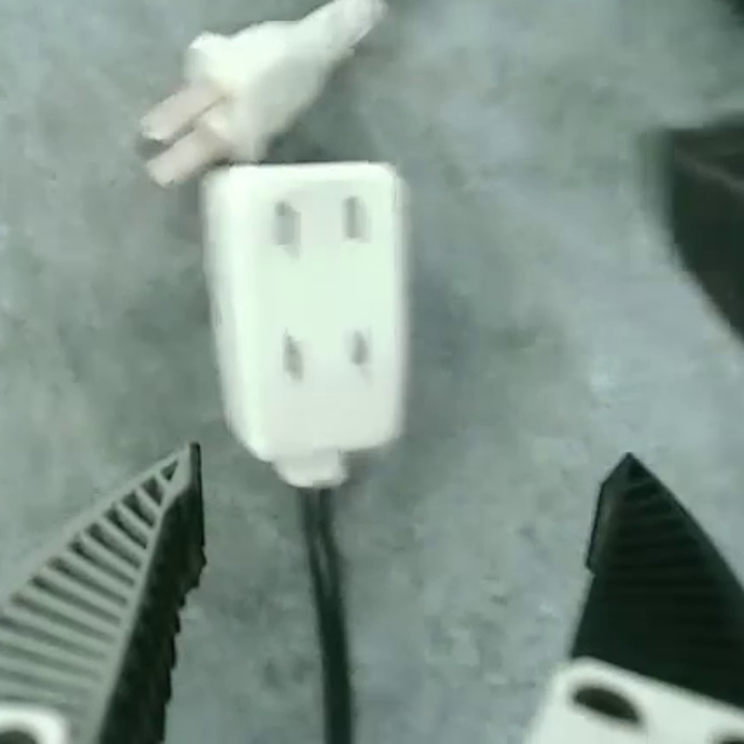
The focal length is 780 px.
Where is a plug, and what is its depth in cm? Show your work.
Location: (249, 86)
Opposite edges: (211, 33), (298, 114)
Apparent span = √((298 − 211)² + (114 − 33)²) = 119 px
True span ≈ 2.1 cm
Distance from the camera = focal length × true span ÷ apparent span = 780 × 2.1 ÷ 119 = 13.8 cm
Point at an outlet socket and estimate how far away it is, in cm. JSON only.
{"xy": [310, 301], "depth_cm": 12.7}
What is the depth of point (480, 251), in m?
0.161
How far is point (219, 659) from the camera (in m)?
0.147
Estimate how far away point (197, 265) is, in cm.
14.6
